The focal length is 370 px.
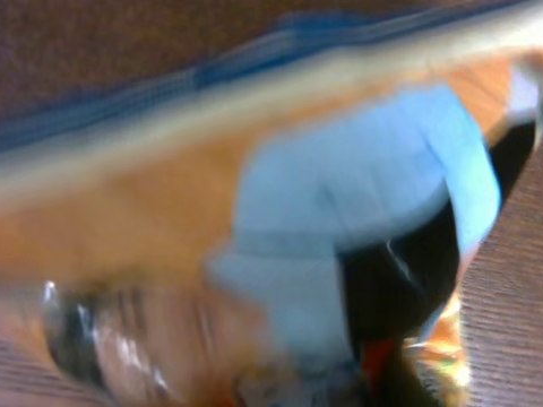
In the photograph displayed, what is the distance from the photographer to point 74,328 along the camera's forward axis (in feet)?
0.316

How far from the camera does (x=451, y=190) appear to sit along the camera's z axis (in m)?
0.097

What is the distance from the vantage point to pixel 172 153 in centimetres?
9.7

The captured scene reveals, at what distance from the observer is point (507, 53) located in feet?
0.310

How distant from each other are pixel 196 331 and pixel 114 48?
7.9 cm

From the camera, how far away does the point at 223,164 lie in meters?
0.097

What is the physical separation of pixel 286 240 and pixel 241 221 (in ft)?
0.043

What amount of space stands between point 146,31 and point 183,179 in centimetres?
4.3

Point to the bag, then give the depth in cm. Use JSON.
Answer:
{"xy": [279, 226], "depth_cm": 9.8}

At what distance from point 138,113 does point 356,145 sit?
57 mm

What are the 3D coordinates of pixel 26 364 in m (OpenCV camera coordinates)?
(-0.067, 0.045, 0.106)

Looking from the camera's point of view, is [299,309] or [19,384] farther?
[19,384]

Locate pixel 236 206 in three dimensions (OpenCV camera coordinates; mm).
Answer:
(-9, 1, 98)

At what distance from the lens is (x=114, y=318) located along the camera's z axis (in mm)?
95

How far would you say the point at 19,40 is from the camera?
0.335 ft

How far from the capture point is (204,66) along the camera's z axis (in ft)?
0.321
